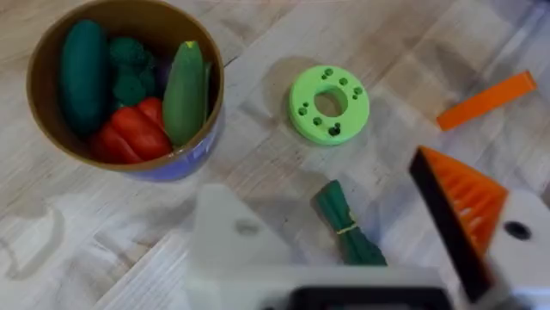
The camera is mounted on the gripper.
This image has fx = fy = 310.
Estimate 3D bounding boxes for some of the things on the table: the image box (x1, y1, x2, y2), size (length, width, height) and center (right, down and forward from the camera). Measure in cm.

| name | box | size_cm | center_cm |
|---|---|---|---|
| dark green tied bundle | [315, 180, 387, 266] | [9.2, 3.1, 2.2] | [7.1, 7.5, 31.9] |
| green plastic ring | [289, 65, 370, 146] | [9.7, 9.1, 2.4] | [6.0, -5.4, 36.5] |

